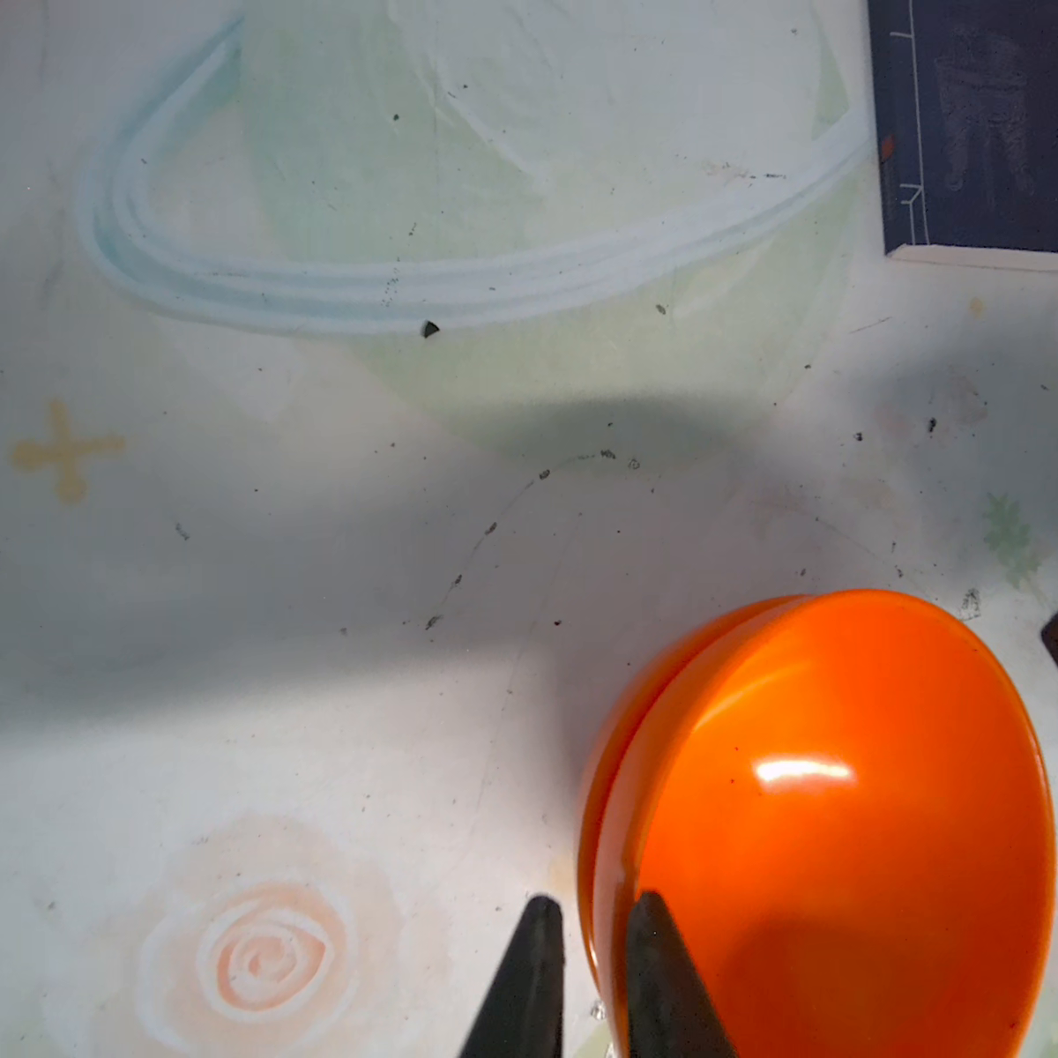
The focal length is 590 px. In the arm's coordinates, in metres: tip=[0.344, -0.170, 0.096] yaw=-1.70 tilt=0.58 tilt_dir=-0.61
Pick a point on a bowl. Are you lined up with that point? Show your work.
Bowl: pixel (822, 787)
Where the gripper would land: (595, 901)
Error right in the picture ≈ 0.064 m
Error up in the picture ≈ 0.002 m
Picture right, in the arm's axes = (cos(yaw), sin(yaw)) = (cos(-1.70), sin(-1.70)) = (-0.129, -0.992)
Picture up, in the arm's axes = (-sin(yaw), cos(yaw)) = (0.992, -0.129)
Move = error right * picture right + error up * picture up = 0.064 * (-0.129, -0.992) + 0.002 * (0.992, -0.129) = (-0.006, -0.064) m
Target = tip + move = (0.344, -0.170) + (-0.006, -0.064) = (0.338, -0.234) m
Length of the move = sqrt((-0.006)^2 + (-0.064)^2) = 0.064 m
Lined up (within 0.02 m)? 0.064 >= 0.02, so no
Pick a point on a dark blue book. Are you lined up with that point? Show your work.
Dark blue book: pixel (1022, 90)
Where the gripper would land: (595, 901)
Error right in the picture ≈ 0.185 m
Error up in the picture ≈ 0.219 m
Picture right, in the arm's axes = (cos(yaw), sin(yaw)) = (cos(-1.70), sin(-1.70)) = (-0.129, -0.992)
Picture up, in the arm's axes = (-sin(yaw), cos(yaw)) = (0.992, -0.129)
Move = error right * picture right + error up * picture up = 0.185 * (-0.129, -0.992) + 0.219 * (0.992, -0.129) = (0.193, -0.212) m
Target = tip + move = (0.344, -0.170) + (0.193, -0.212) = (0.537, -0.382) m
Length of the move = sqrt(0.193^2 + (-0.212)^2) = 0.287 m
Lined up (within 0.02 m)? 0.287 >= 0.02, so no
